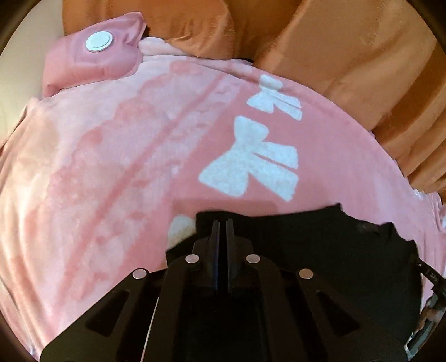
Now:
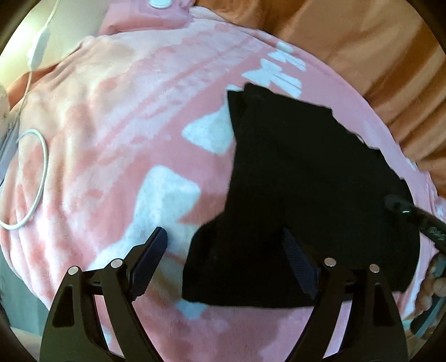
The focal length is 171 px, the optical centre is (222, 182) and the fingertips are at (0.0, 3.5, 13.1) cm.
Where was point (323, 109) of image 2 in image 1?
[329, 209]
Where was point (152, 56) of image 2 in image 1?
[72, 158]
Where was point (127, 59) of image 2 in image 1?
[49, 161]
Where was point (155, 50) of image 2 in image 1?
[78, 141]
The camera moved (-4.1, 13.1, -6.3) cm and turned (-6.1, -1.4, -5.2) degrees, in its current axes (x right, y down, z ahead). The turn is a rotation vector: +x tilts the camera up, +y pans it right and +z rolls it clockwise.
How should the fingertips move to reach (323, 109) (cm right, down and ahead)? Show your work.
Same point in image 1: (329, 209)
Lens distortion: too large to triangulate
Depth by eye ≈ 20.6 cm
Right of the camera ≈ 15.0 cm
Down from the camera ≈ -10.9 cm
Offset = (right, down, depth) - fingertips = (15.0, -10.9, 20.6) - (0.0, 3.5, 13.1) = (15.0, -14.4, 7.5) cm
Is that point where the fingertips would close? no
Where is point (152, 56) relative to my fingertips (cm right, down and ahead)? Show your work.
Same point in image 1: (72, 158)
Lens distortion: too large to triangulate
Depth by eye ≈ 18.3 cm
Right of the camera ≈ -10.2 cm
Down from the camera ≈ -18.3 cm
Offset = (right, down, depth) - fingertips = (-10.2, -18.3, 18.3) - (0.0, 3.5, 13.1) = (-10.2, -21.8, 5.2) cm
Is that point where the fingertips would close? no
